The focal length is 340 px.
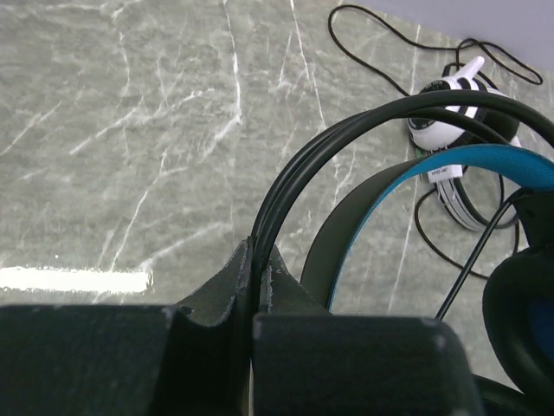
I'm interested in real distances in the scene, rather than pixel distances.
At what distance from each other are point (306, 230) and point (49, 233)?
0.809 feet

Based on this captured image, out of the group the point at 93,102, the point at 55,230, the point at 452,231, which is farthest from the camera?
the point at 452,231

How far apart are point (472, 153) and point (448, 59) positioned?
0.531 meters

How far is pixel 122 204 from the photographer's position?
1.053 ft

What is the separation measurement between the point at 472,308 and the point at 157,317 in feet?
1.561

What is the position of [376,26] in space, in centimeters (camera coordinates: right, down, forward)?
(16.0, -29.3, 53.6)

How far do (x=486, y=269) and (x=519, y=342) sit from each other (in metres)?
0.302

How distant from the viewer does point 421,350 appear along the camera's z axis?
3.1 centimetres

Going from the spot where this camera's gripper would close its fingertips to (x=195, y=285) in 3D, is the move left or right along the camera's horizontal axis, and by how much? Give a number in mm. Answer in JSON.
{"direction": "left", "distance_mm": 70}

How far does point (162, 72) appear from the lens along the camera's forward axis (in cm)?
38.1

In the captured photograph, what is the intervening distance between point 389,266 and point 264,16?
370 millimetres

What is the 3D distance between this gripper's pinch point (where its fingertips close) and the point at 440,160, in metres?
0.084

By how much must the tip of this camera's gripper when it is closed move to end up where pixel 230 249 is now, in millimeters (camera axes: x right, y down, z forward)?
(-40, 22, 193)

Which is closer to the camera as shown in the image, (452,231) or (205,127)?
(205,127)

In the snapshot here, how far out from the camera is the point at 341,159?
42.6 centimetres

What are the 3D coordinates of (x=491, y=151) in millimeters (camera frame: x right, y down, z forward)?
(93, -26, 146)

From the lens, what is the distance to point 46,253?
0.941 ft

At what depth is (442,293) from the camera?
16.19 inches

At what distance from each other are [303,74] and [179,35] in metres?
0.162

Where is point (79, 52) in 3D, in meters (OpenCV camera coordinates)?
(-0.208, -0.167, 0.355)

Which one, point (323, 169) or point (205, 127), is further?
point (323, 169)

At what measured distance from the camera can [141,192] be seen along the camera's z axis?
33.0 cm

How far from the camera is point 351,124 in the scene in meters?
0.125

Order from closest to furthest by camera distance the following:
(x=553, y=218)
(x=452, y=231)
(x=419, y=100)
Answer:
(x=419, y=100), (x=553, y=218), (x=452, y=231)

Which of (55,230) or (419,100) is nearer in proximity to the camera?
(419,100)

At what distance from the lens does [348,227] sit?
0.134 m

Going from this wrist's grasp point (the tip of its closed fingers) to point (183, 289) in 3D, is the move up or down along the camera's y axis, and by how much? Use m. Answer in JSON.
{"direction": "down", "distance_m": 0.056}
